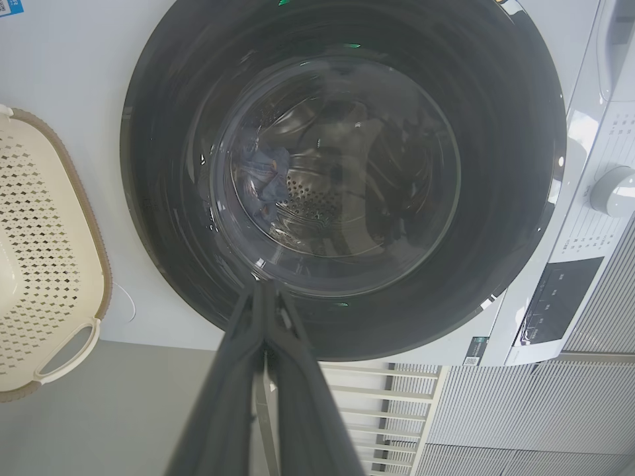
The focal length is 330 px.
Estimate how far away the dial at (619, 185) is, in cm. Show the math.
Physical size: about 5.4 cm
Edge pixels: (609, 215), (627, 166)
Size in the image = sqrt((627 - 609)^2 + (215 - 166)^2) = 52 px
Depth = focal length * physical size / size in the image = 330 * 5.4 / 52 = 34.3 cm
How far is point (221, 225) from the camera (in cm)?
41.7
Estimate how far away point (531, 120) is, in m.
0.28
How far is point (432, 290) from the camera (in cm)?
39.0
